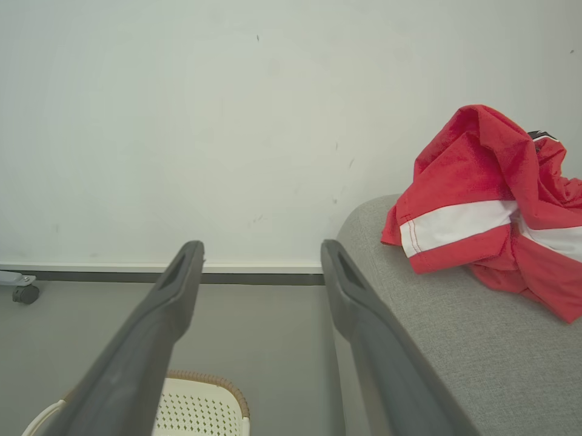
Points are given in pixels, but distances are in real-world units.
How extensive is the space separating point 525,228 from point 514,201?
3.4 cm

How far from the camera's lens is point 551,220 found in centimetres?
26.1

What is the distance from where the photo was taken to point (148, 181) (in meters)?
0.699

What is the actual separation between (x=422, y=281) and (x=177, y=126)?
22.34 inches

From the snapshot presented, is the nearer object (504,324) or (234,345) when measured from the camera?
(504,324)

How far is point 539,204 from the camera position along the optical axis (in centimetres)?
27.7

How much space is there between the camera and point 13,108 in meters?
0.632

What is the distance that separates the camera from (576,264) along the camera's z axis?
0.241 meters

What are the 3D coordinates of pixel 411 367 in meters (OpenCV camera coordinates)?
(0.026, 0.032, 0.062)

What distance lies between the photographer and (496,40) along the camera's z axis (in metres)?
0.542

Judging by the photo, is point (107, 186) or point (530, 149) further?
point (107, 186)

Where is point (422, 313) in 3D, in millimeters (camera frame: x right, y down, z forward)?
(131, 96, 296)

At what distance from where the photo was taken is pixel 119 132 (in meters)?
0.650

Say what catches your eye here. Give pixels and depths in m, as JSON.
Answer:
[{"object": "cream basket", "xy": [193, 406], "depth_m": 0.460}, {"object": "black caster", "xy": [25, 293], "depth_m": 0.758}, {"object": "red clothing", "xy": [496, 206], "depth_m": 0.301}, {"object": "grey seat", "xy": [521, 364], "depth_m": 0.227}]

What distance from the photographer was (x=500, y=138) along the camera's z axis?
289 mm

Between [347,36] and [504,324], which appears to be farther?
[347,36]

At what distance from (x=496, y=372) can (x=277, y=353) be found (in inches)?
19.32

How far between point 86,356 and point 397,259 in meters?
0.704
